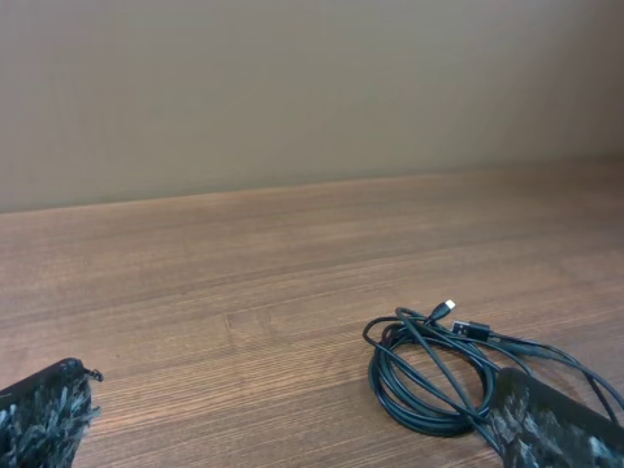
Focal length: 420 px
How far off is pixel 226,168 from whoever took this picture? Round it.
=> 63 centimetres.
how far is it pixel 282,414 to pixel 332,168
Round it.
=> 46 centimetres.
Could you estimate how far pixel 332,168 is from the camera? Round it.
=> 69 centimetres.
